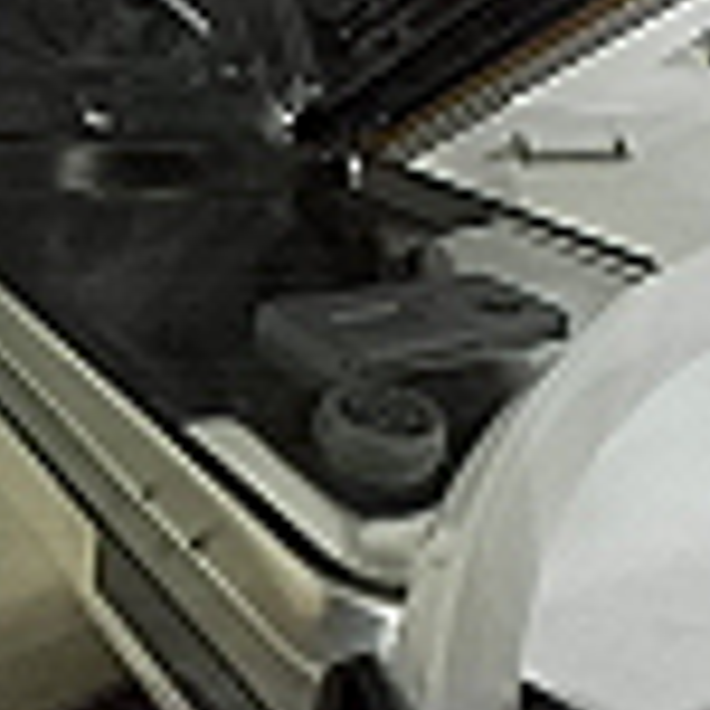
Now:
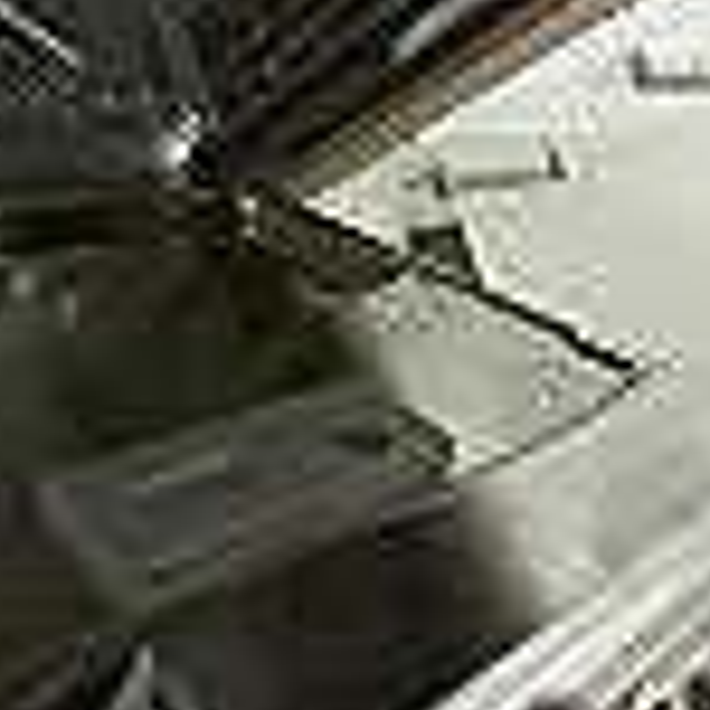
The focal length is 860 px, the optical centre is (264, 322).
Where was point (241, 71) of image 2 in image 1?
[347, 48]
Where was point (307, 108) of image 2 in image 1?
[405, 82]
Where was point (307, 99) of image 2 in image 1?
[412, 69]
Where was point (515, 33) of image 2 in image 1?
[614, 4]
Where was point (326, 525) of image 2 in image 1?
[484, 350]
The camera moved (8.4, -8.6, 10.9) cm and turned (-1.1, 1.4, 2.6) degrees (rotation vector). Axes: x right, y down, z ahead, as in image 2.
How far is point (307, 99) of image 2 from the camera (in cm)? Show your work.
Match in image 1: (412, 69)
Lens distortion: small
With the camera's turn undone = (412, 69) rotated by (1.1, -1.4, -2.6) degrees = (379, 46)
Shift in x = 379 - 307 = 72 px
Pixels from centre = 379 - 264 = 115 px
Depth = (focal length · move right - pixels from centre · move ahead) / shift = (860 · 8.4 - 115 · 10.9) / 72 = (7224 - 1253.5) / 72 = 5970.5 / 72 = 82.9 cm
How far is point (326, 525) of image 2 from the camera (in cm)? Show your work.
Match in image 1: (484, 350)
Lens distortion: small
With the camera's turn undone = (484, 350) rotated by (1.1, -1.4, -2.6) degrees = (462, 324)
Shift in y = 324 - 525 = -201 px
Pixels from centre = 324 - 322 = 2 px
Depth = (focal length · move down - pixels from centre · move ahead) / shift = (860 · (-8.6) - 2 · 10.9) / (-201) = (-7396 - 21.8) / (-201) = -7417.8 / (-201) = 36.9 cm
